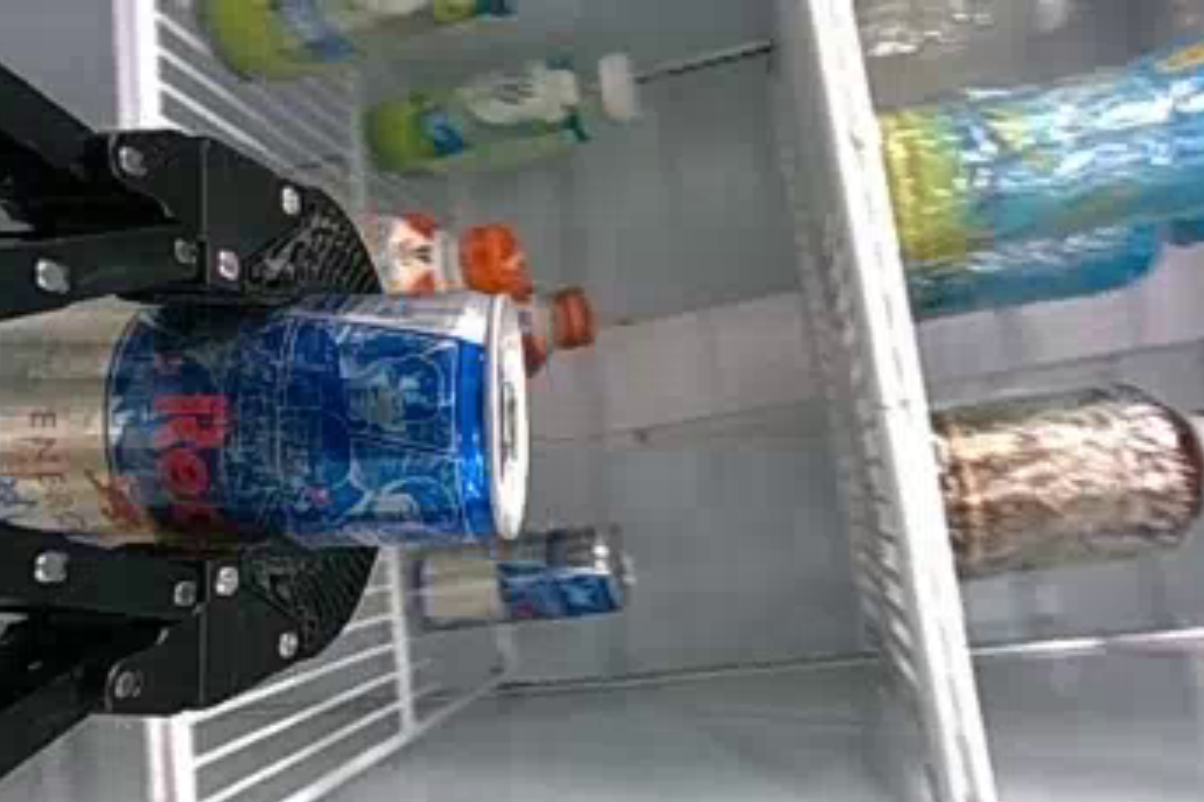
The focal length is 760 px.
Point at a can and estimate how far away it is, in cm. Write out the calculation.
Position in the image: (313, 422)
Endpoints: (260, 313), (260, 537)
Apparent size = 537 - 313 = 224 px
True size ~ 4.3 cm
Distance from the camera = focal length * true size / apparent size = 760 * 4.3 / 224 = 14.6 cm
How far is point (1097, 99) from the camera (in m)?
0.277
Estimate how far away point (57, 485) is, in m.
0.139
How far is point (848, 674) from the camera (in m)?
0.505
